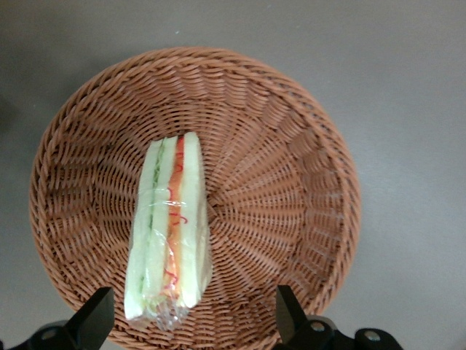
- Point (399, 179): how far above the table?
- About 0.000 m
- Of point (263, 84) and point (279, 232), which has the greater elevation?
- Point (263, 84)
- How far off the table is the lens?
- About 0.292 m
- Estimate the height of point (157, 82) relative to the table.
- About 0.039 m
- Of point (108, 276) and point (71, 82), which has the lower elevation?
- Point (71, 82)
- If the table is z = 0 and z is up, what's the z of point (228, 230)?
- About 0.017 m
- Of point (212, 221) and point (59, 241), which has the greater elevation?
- Point (59, 241)
